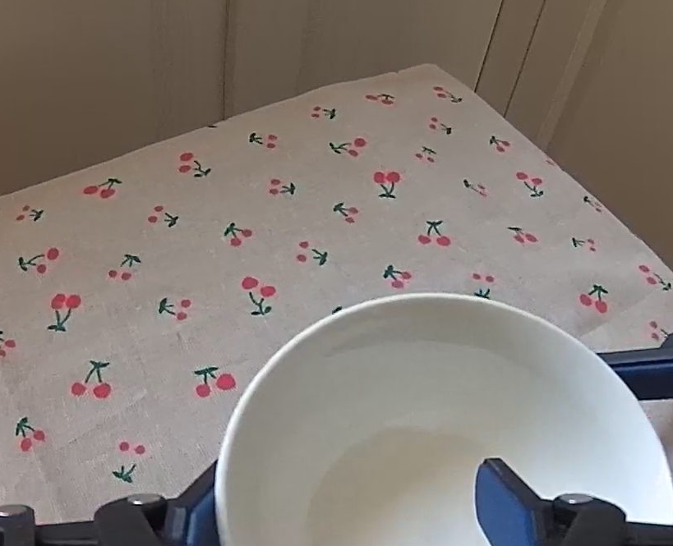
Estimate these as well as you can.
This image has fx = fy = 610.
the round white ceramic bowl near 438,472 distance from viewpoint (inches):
6
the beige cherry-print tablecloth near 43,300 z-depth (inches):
9
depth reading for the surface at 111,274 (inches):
9
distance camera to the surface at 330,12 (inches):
23
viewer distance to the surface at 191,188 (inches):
10
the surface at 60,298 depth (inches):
9
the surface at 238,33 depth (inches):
21
